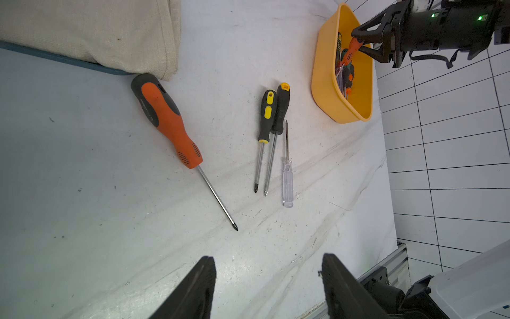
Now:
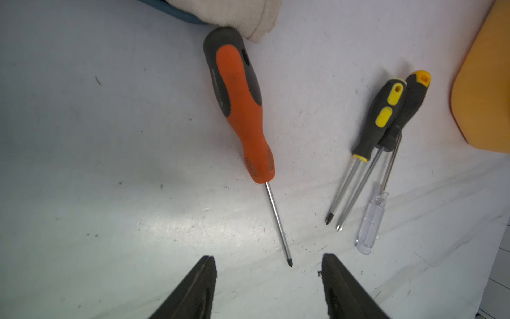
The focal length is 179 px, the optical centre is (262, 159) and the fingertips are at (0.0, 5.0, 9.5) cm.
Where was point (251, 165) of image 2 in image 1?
[183, 156]
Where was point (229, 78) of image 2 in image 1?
[153, 101]
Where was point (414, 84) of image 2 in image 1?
[281, 90]
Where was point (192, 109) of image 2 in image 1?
[130, 128]
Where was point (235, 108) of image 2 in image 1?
[161, 119]
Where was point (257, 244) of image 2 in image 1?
[205, 219]
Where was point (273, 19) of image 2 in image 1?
[175, 66]
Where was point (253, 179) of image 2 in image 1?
[187, 166]
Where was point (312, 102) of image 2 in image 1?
[219, 112]
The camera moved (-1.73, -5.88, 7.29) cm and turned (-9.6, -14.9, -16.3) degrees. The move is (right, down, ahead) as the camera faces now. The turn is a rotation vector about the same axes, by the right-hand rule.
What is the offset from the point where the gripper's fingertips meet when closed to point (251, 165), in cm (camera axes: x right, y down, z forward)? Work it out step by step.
Match in image 1: (183, 156)
Lens distortion: small
Without the rotation = (183, 156) rotated by (9.6, 14.9, 16.3) degrees = (240, 112)
Shift in y = 112 - 165 = -53 px
Pixels from centre = 112 - 159 = -47 px
Depth = (focal length * move down - pixels from centre * move ahead) / shift = (179 * (-5.88) - (-47) * 7.29) / (-53) = (-1052.52 - (-342.63)) / (-53) = -709.89 / (-53) = 13.4 cm
Right of the camera = (x - centre x) * depth / focal length = (251 - 262) * 13.4 / 179 = -0.8 cm
Down from the camera = (y - centre y) * depth / focal length = (165 - 159) * 13.4 / 179 = 0.4 cm
From the fingertips = (right, down, depth) - fingertips = (-0.8, 0.4, 13.4) - (0.0, 5.0, 9.5) = (-0.8, -4.6, 3.9) cm
If I closed now, would that point be between the fingertips? no
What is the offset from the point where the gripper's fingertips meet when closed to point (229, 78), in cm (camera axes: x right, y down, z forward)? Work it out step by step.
Match in image 1: (153, 101)
Lens distortion: small
Without the rotation = (153, 101) rotated by (9.6, 14.9, 16.3) degrees = (226, 52)
Shift in y = 52 - 78 = -26 px
Pixels from centre = 52 - 159 = -107 px
Depth = (focal length * move down - pixels from centre * move ahead) / shift = (179 * (-5.88) - (-107) * 7.29) / (-26) = (-1052.52 - (-780.03)) / (-26) = -272.49 / (-26) = 10.5 cm
Right of the camera ≈ -1.9 cm
Down from the camera ≈ -4.4 cm
From the fingertips = (right, down, depth) - fingertips = (-1.9, -4.4, 10.5) - (0.0, 5.0, 9.5) = (-1.9, -9.4, 1.0) cm
If I closed now, would that point be between the fingertips? no
